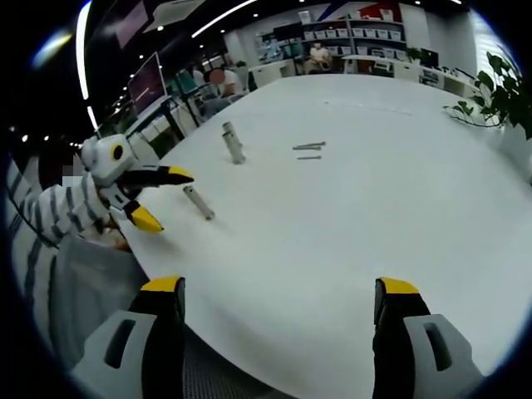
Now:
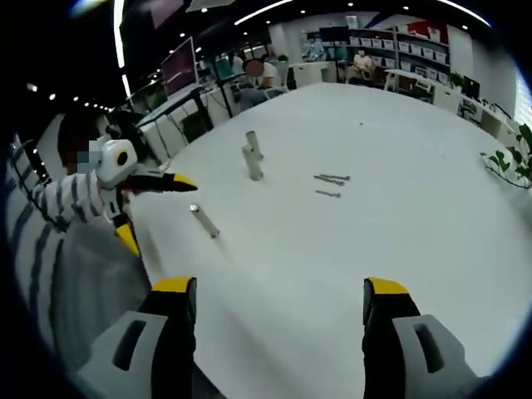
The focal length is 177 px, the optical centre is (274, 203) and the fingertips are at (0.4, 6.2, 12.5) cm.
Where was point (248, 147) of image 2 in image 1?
[227, 135]
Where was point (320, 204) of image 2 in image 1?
[302, 169]
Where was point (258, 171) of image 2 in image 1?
[241, 156]
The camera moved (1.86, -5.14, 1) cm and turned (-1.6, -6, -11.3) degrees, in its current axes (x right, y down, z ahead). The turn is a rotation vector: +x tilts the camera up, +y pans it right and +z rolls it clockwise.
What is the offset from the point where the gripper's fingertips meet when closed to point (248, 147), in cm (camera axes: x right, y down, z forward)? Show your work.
Same point in image 1: (227, 135)
Lens distortion: too large to triangulate
Estimated depth ≈ 28.3 cm
Right of the camera ≈ -4.4 cm
Down from the camera ≈ -9.3 cm
Offset = (right, down, depth) - fingertips = (-4.4, -9.3, 28.3) - (0.4, 6.2, 12.5) = (-4.8, -15.5, 15.8) cm
If I closed now, would that point be between the fingertips? no
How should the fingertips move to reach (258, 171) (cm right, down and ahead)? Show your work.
Same point in image 1: (241, 156)
Lens distortion: too large to triangulate
Estimated depth ≈ 31.6 cm
Right of the camera = (x - centre x) × depth / focal length = (258 - 274) × 31.6 / 177 = -2.9 cm
Down from the camera = (y - centre y) × depth / focal length = (171 - 203) × 31.6 / 177 = -5.7 cm
Offset = (right, down, depth) - fingertips = (-2.9, -5.7, 31.6) - (0.4, 6.2, 12.5) = (-3.3, -11.9, 19.1) cm
If I closed now, would that point be between the fingertips? no
